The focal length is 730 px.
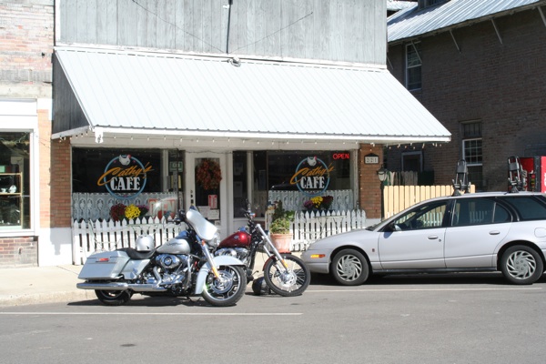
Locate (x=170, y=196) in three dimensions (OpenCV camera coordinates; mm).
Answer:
(-2213, 305, 15852)

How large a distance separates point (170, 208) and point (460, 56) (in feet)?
40.1

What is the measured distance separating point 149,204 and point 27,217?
8.19ft

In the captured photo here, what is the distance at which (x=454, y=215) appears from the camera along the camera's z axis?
40.2 feet

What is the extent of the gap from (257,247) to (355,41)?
8.55 meters

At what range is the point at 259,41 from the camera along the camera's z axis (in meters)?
16.9

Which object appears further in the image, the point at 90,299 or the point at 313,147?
the point at 313,147

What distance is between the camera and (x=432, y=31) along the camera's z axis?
23.6 meters

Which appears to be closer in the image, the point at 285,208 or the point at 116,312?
the point at 116,312

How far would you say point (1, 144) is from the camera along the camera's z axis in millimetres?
14266

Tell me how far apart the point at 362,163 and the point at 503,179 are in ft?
21.8

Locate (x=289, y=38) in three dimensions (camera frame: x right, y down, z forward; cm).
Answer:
(39, -335, 1716)

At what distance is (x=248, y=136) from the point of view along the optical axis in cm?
1455

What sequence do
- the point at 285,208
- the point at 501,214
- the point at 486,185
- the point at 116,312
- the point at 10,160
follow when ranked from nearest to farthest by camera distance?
the point at 116,312 → the point at 501,214 → the point at 10,160 → the point at 285,208 → the point at 486,185

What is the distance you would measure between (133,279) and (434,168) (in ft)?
53.8

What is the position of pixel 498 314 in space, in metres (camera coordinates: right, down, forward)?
(2.81, 1.65, 9.14)

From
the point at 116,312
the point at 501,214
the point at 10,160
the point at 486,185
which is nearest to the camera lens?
the point at 116,312

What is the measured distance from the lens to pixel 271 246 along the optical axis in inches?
424

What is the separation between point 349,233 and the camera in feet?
41.1

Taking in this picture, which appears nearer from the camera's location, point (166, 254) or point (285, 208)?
point (166, 254)

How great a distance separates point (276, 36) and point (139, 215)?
17.2ft

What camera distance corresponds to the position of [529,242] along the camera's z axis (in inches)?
468

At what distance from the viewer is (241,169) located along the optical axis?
16859 mm
